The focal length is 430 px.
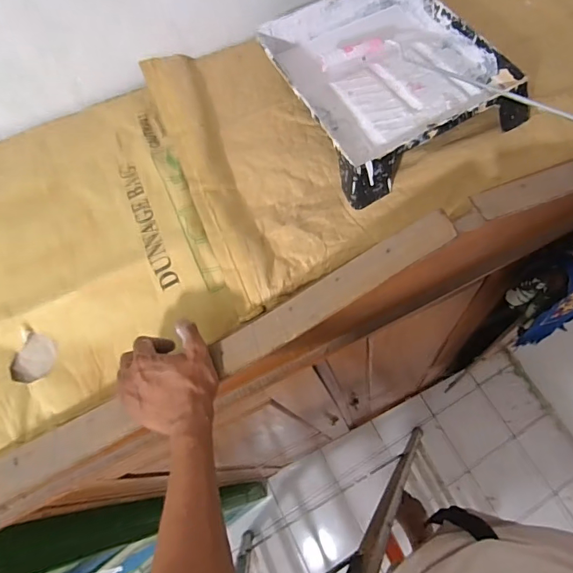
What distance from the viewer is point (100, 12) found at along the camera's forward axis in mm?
670

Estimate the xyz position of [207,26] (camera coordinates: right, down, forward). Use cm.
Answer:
(-13.4, -45.8, 74.2)

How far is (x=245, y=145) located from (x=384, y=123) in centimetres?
22.3

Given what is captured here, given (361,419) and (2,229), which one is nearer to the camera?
(2,229)

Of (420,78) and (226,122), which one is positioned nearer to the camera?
(420,78)

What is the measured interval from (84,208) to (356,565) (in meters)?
0.726

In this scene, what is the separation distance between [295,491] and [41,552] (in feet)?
6.069

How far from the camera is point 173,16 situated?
0.711m

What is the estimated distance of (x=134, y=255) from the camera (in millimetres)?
628

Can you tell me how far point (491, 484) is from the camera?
7.580 ft

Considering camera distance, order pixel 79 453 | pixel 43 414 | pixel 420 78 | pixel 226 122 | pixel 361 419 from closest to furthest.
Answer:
pixel 79 453, pixel 43 414, pixel 420 78, pixel 226 122, pixel 361 419

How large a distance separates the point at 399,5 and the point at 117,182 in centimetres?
58.1

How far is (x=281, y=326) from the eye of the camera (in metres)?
0.494

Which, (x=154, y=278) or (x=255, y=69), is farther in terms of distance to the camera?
(x=255, y=69)

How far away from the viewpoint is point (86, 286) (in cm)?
62.9

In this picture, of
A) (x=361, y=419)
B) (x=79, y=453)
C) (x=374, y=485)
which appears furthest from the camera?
(x=374, y=485)

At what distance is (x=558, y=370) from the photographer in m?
1.947

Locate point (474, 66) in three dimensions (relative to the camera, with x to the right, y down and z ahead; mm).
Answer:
(299, -351, 614)

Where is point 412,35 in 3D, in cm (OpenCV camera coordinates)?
(22.1, -44.1, 68.7)

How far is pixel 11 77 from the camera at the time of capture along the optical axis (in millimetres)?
721

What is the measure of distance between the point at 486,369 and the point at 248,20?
2.283 metres

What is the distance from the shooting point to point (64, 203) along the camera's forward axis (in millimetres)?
710

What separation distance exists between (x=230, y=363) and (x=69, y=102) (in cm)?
58.1
